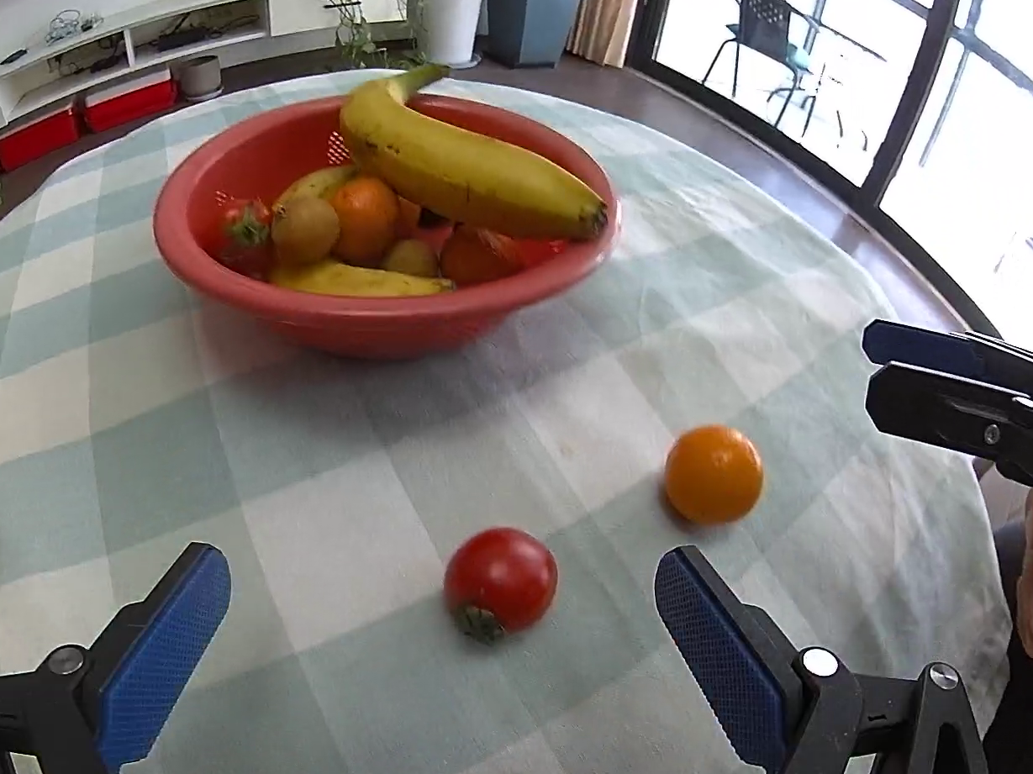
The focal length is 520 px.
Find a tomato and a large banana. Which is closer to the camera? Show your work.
Tomato: pixel (500, 581), depth ≈ 13.2 cm
Large banana: pixel (471, 171), depth ≈ 17.5 cm
Depths: 13.2 < 17.5
Answer: tomato
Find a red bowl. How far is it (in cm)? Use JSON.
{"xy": [374, 323], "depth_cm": 14.4}
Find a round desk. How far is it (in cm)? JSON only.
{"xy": [38, 453], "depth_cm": 16.4}
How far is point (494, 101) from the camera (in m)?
0.403
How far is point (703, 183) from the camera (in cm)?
34.4
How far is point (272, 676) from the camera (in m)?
0.132
